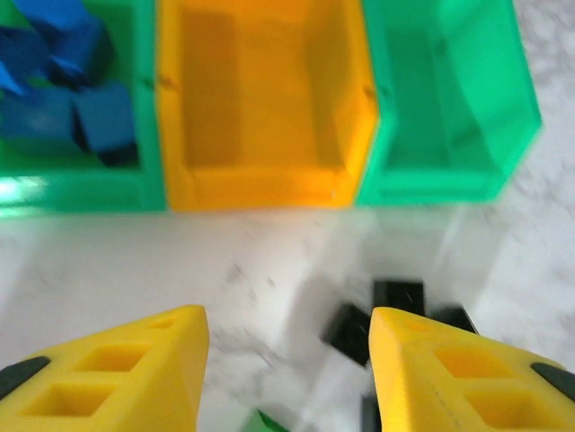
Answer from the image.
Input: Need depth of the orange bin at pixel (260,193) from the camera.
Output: 22.3 cm
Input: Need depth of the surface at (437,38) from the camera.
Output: 31.2 cm
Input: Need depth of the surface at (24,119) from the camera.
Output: 20.3 cm
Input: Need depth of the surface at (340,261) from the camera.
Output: 26.5 cm
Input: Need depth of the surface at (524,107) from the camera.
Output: 23.6 cm
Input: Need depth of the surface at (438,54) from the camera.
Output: 31.2 cm
